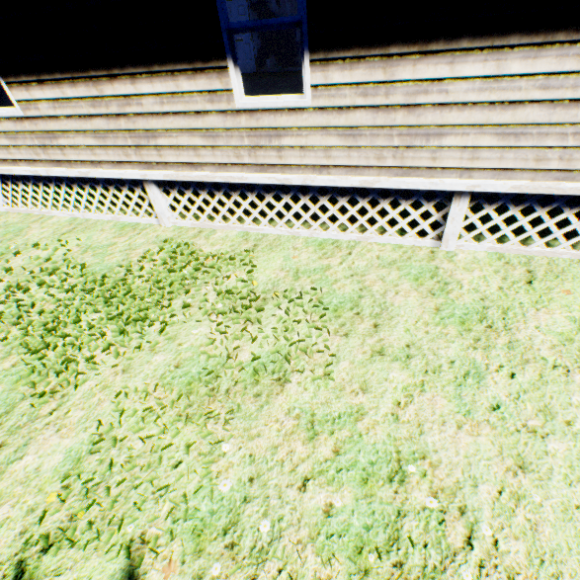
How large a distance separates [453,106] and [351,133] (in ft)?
3.83

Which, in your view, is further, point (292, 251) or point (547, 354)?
point (292, 251)

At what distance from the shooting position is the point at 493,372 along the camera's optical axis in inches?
125

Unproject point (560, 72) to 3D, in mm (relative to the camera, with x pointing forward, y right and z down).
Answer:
(3149, 2676, -2143)

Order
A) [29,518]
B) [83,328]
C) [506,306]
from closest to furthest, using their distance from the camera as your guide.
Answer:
1. [29,518]
2. [506,306]
3. [83,328]

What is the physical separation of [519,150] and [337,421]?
12.0 feet

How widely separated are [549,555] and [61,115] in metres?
7.84

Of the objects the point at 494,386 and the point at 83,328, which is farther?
the point at 83,328

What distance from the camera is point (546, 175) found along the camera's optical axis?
3735mm

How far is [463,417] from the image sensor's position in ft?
9.37

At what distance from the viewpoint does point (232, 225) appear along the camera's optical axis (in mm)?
5769

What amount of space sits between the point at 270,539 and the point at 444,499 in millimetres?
1373

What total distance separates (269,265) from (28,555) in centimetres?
388

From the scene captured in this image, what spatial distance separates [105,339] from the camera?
13.2ft

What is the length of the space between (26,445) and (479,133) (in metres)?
5.86

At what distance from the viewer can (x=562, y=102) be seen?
328 centimetres

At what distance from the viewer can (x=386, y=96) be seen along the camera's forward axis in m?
3.72

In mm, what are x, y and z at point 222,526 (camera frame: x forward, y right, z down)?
(2425, -525, 1847)

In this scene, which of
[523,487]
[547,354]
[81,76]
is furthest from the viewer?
[81,76]

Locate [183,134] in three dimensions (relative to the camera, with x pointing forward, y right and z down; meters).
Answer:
(4.82, -1.60, -2.31)

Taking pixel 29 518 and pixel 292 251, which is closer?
pixel 29 518

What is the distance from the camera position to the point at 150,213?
669 cm

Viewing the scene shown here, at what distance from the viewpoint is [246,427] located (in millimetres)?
3005
